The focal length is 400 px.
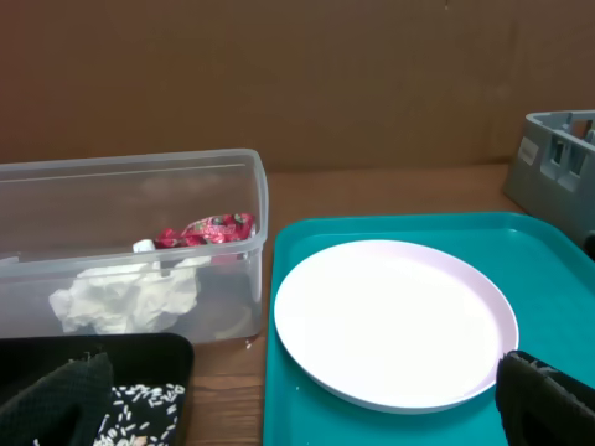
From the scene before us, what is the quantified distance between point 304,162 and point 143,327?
382 mm

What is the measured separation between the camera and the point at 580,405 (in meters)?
0.067

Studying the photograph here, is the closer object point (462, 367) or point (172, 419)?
point (172, 419)

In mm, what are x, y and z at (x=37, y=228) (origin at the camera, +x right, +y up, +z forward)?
(-278, -6, 433)

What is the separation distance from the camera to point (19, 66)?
0.547m

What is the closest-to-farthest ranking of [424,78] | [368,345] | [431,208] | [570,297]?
[368,345]
[570,297]
[431,208]
[424,78]

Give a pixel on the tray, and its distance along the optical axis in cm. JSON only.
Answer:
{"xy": [565, 265], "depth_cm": 39.1}

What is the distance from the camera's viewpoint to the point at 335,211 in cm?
51.3

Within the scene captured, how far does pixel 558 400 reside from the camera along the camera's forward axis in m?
0.072

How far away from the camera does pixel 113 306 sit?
11.22 inches

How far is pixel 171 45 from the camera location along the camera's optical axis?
0.531 metres

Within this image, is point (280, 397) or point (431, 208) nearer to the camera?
point (280, 397)

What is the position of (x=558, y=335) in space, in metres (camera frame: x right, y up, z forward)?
(0.209, -0.090, 0.315)

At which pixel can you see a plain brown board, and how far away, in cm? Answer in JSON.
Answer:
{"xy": [282, 74], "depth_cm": 55.1}

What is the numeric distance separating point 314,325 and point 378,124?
14.30 inches

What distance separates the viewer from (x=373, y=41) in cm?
52.9

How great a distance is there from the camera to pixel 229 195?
1.416 feet

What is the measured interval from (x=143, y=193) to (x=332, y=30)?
317 millimetres

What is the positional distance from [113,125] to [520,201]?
1.884 ft
